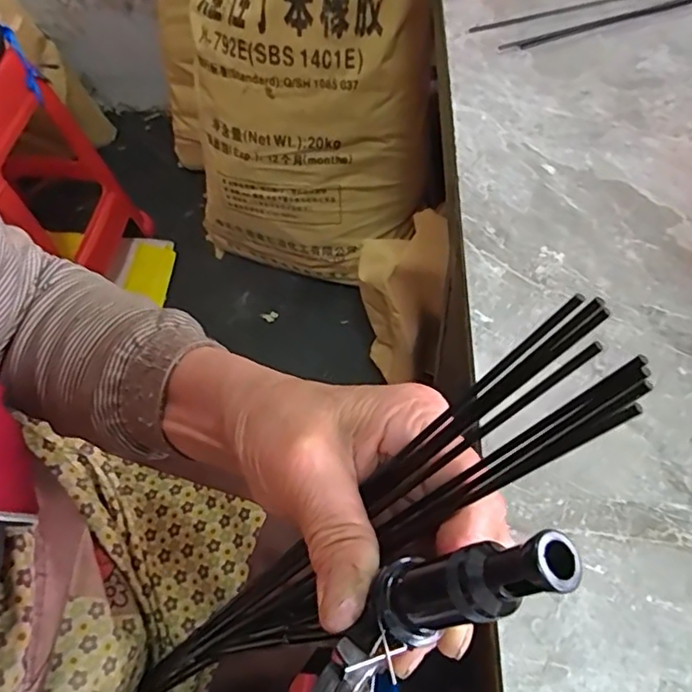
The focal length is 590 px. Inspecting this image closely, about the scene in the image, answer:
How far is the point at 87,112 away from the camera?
174.7 centimetres

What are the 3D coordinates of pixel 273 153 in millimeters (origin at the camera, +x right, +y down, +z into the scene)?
(-137, -365, 1137)

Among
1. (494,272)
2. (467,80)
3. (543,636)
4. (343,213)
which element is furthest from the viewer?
(343,213)

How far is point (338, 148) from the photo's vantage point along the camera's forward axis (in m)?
1.12

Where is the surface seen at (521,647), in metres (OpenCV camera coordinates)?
(0.076, 0.130, 0.247)

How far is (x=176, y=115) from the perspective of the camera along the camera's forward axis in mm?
1543

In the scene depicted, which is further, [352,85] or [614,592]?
[352,85]

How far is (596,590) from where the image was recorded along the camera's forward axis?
258 mm

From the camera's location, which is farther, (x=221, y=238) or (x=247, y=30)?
(x=221, y=238)

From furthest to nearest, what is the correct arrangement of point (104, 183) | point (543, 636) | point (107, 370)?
point (104, 183)
point (107, 370)
point (543, 636)

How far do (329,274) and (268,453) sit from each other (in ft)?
3.71

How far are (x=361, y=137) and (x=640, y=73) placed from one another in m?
0.70

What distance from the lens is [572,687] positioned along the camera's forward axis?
23.8cm

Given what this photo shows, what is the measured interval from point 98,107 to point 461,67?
160.7 cm

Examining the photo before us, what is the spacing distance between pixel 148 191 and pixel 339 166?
917 millimetres

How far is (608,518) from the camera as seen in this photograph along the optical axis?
0.27 meters

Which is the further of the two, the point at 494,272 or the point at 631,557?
the point at 494,272

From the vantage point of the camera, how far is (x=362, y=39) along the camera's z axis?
3.273ft

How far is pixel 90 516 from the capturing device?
41.1 centimetres

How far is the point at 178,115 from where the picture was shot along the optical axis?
153.6 cm

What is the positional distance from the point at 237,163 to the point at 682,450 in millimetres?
1047

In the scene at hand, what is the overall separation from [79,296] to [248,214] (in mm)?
961

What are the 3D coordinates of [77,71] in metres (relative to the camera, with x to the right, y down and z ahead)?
(-0.774, -0.793, 1.761)
